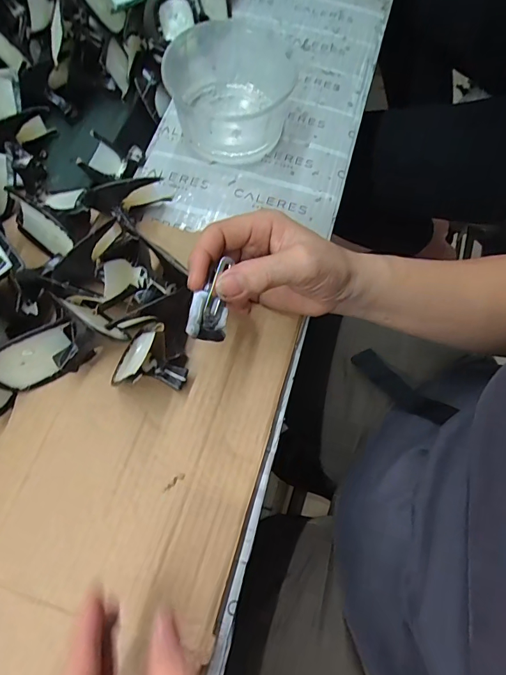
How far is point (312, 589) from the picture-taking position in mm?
383

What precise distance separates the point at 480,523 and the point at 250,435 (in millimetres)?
155

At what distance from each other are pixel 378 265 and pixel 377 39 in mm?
354

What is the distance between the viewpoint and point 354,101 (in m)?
0.445

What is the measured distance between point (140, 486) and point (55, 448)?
0.226 feet

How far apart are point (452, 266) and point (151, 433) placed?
274 millimetres

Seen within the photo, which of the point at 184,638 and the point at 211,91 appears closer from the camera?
the point at 184,638

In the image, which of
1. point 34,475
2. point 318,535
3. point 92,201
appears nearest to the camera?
point 34,475

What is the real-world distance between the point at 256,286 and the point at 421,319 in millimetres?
158

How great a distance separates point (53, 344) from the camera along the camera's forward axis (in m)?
0.302

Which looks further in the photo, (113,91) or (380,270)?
(113,91)

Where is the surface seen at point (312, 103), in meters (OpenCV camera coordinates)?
(0.064, -0.249, 0.438)

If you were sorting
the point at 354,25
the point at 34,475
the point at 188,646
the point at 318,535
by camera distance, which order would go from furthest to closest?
the point at 354,25 → the point at 318,535 → the point at 34,475 → the point at 188,646

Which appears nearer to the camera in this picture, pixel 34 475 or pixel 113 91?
pixel 34 475

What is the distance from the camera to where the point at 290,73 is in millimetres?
392

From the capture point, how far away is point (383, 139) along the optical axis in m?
0.634

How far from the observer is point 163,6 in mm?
471

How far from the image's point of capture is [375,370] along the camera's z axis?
1.405 ft

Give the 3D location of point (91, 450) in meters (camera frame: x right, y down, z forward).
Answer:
(-0.118, 0.083, 0.300)

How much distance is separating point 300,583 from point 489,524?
249 mm

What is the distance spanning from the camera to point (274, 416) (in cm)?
31.3

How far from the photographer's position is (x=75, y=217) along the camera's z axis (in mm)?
355

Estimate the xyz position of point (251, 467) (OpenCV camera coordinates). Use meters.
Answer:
(-0.001, 0.094, 0.298)
